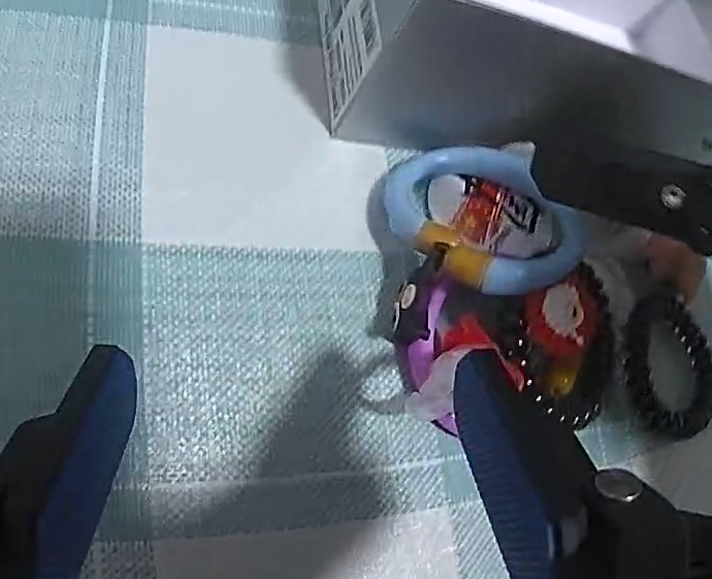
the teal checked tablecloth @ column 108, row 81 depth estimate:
6 inches.
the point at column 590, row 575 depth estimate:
3 inches.
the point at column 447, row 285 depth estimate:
6 inches.
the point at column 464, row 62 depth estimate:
6 inches.
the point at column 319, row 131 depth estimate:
7 inches.
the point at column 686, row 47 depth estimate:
10 inches.
